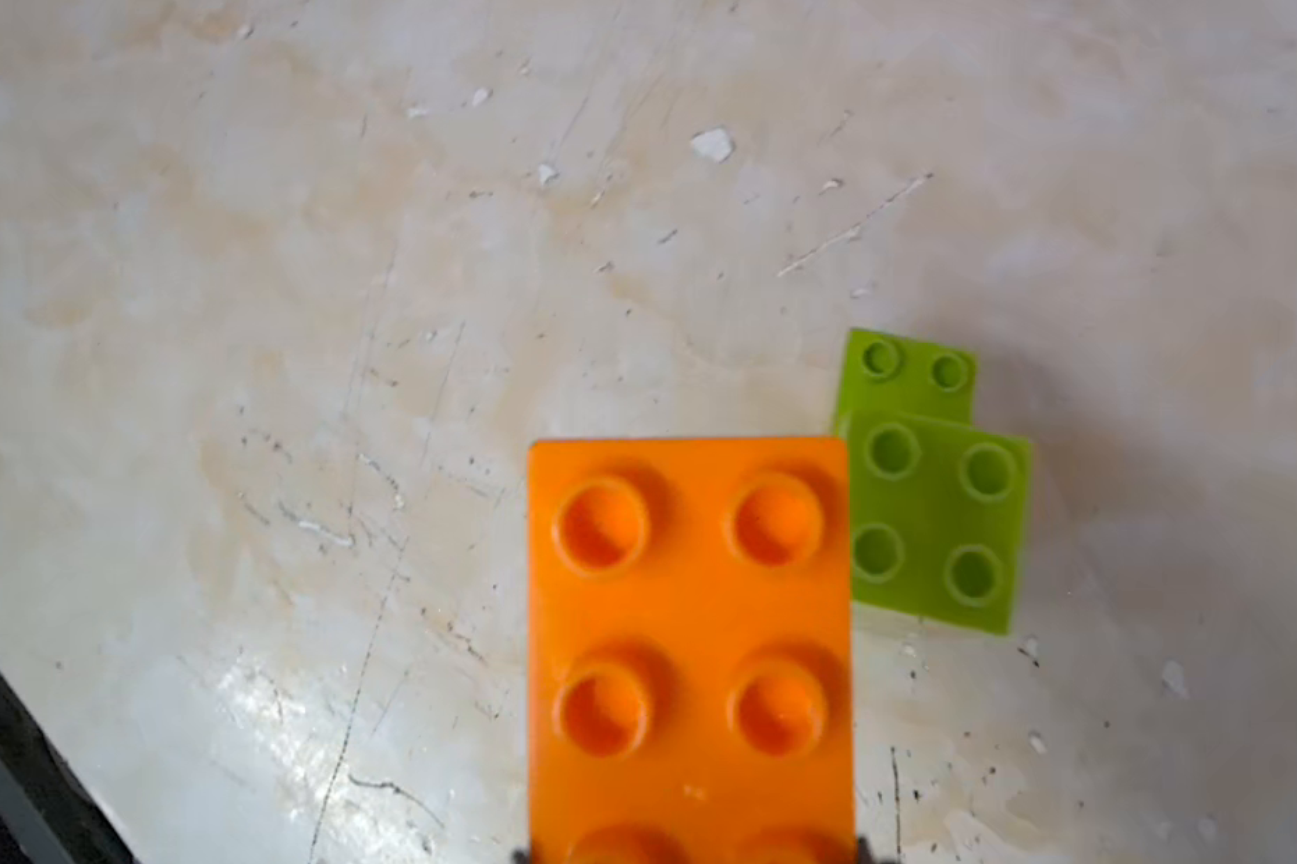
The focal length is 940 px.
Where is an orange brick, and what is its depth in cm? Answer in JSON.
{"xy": [693, 708], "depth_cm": 9.1}
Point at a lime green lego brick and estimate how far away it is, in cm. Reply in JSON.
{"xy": [934, 475], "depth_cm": 15.8}
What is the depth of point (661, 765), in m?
0.090
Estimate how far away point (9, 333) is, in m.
0.305
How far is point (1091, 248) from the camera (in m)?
0.287
